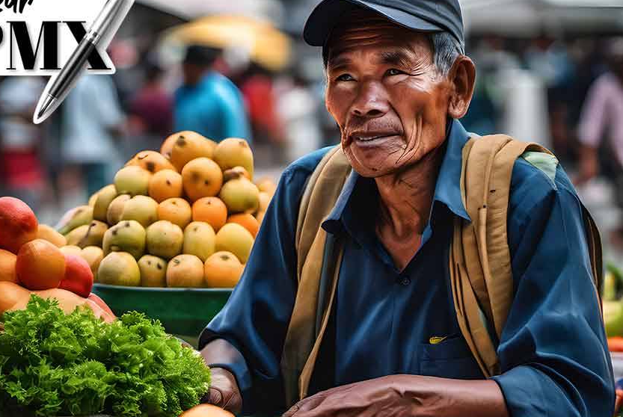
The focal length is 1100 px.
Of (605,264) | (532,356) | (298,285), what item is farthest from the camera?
(605,264)

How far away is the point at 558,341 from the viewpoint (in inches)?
96.8

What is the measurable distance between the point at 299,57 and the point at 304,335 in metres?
30.2

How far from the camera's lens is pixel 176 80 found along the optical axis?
22.2 metres

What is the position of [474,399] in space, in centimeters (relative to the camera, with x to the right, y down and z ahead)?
(35, 42, 239)

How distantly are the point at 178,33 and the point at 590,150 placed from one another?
6003mm

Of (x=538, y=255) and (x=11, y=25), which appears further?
(x=11, y=25)

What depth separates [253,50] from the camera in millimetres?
21849

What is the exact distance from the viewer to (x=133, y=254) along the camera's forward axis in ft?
11.8

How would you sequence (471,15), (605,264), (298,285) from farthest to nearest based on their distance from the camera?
(471,15), (605,264), (298,285)

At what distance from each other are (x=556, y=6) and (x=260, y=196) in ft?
35.4

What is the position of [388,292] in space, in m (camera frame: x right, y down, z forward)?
(0.20, 0.21, 2.78)

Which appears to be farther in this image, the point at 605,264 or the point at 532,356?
the point at 605,264

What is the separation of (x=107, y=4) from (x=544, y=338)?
1529 millimetres

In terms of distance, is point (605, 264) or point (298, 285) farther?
point (605, 264)

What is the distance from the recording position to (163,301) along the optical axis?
3.38 m

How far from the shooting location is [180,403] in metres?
2.54

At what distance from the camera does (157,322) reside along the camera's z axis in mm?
2654

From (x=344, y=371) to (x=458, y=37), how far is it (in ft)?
2.95

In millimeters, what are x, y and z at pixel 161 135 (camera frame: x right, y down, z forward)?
(-1533, -747, 11219)

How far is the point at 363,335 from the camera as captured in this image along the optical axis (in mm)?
2800

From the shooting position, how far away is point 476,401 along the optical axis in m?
2.39

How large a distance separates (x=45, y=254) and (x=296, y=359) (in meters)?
0.74
